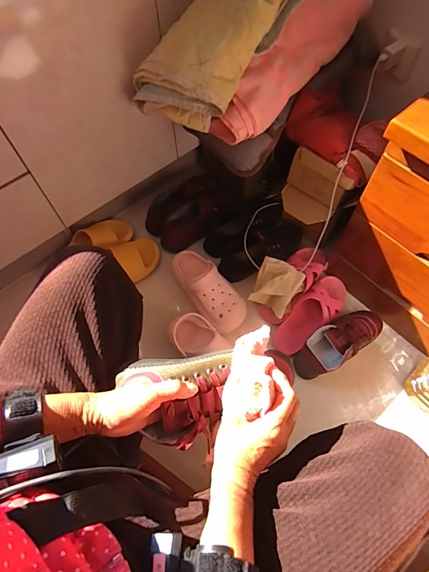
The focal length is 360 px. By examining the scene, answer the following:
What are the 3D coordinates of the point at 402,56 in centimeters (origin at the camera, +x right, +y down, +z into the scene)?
(45.0, -54.9, 85.0)

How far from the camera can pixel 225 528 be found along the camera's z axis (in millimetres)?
323

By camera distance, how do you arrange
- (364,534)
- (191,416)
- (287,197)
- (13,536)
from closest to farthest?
(13,536) → (364,534) → (191,416) → (287,197)

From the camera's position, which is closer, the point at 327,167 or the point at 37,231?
the point at 327,167

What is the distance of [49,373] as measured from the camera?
430 millimetres

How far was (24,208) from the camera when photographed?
2.645 ft

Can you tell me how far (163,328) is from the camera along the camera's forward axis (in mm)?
935

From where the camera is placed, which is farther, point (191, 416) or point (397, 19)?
point (397, 19)

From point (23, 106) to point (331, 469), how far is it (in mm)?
1121

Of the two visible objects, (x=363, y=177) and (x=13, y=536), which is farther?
(x=363, y=177)

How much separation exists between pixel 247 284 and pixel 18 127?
0.75 metres

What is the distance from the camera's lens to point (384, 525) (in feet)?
1.12

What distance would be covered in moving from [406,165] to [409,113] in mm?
85

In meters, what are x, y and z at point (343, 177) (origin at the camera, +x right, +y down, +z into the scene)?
(0.282, -0.237, 0.774)

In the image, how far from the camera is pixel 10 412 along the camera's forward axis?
348 mm

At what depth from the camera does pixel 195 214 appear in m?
1.00

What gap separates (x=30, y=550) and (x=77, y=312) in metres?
0.27

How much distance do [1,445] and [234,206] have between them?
812 mm

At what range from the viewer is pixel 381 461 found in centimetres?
37.1

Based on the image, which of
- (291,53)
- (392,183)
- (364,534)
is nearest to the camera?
(364,534)

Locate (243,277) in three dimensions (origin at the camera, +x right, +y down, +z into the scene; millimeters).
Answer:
(80, -24, 977)

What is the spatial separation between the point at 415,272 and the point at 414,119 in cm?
32.1

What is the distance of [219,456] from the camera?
14.70 inches
